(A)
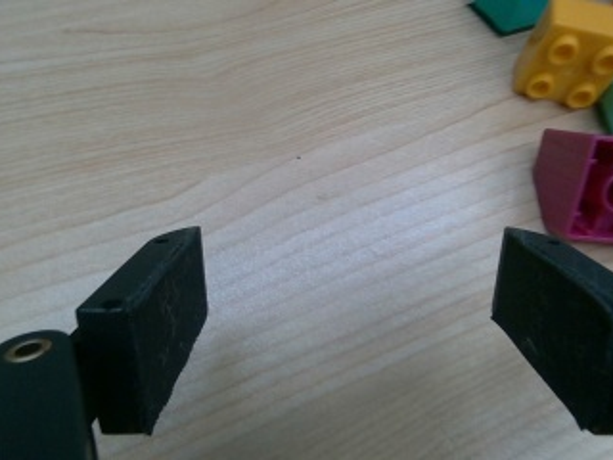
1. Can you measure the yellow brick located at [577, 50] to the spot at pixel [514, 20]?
Measured point to point, the yellow brick located at [577, 50] and the spot at pixel [514, 20] are 4.6 cm apart.
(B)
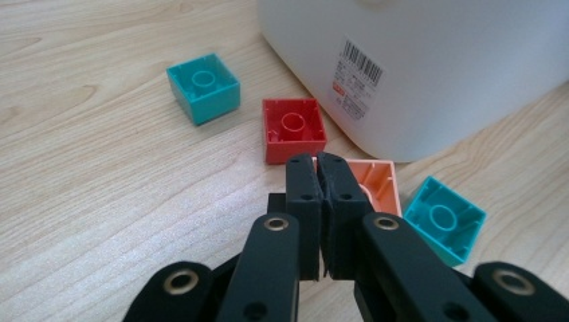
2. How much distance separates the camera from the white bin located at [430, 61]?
The image puts the white bin located at [430, 61] at a depth of 10.7 cm.
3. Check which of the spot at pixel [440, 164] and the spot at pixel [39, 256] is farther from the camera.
Depth comparison of the spot at pixel [440, 164] and the spot at pixel [39, 256]: the farther is the spot at pixel [440, 164].
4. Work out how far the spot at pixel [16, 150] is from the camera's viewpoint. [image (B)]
From where the picture was taken, the spot at pixel [16, 150] is about 15.5 cm away.
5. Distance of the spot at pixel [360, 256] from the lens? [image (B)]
The range from the camera to the spot at pixel [360, 256] is 7.7 cm.
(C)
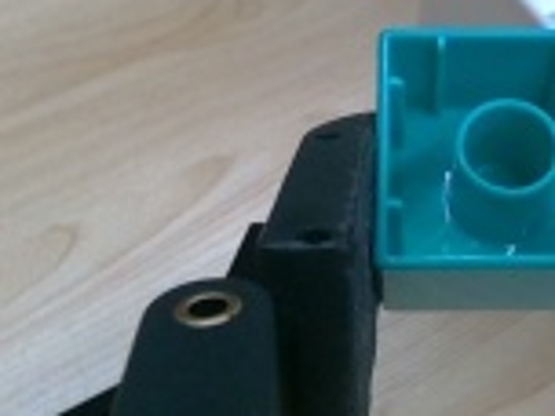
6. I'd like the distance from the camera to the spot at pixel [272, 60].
From the look of it, the spot at pixel [272, 60] is 28.2 cm from the camera.
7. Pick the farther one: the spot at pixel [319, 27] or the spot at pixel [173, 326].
Comparing how far the spot at pixel [319, 27] and the spot at pixel [173, 326] are from the camera, the farther is the spot at pixel [319, 27].
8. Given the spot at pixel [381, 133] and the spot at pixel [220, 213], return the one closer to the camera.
Between the spot at pixel [381, 133] and the spot at pixel [220, 213], the lens is nearest to the spot at pixel [381, 133].
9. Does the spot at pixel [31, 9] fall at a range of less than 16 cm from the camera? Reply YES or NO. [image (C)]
NO
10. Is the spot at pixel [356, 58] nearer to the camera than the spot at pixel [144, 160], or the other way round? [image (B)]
Of the spot at pixel [144, 160] and the spot at pixel [356, 58], the camera is closer to the spot at pixel [356, 58].
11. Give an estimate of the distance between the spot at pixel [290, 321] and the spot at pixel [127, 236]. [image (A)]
The Euclidean distance from the spot at pixel [290, 321] to the spot at pixel [127, 236] measures 5.8 cm.
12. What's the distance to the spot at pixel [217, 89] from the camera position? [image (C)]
In camera coordinates, the spot at pixel [217, 89] has a depth of 27.5 cm.
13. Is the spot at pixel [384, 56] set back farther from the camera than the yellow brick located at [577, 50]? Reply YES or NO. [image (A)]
YES
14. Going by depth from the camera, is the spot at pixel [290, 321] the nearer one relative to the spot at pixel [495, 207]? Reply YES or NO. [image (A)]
YES
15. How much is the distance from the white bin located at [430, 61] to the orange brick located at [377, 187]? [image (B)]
Measured in 3D, the distance from the white bin located at [430, 61] to the orange brick located at [377, 187] is 6.8 cm.
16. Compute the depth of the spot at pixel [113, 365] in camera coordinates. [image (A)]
Relative to the camera, the spot at pixel [113, 365] sits at a depth of 6.6 cm.
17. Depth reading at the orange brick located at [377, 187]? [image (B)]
Measured from the camera, the orange brick located at [377, 187] is 15.2 cm away.
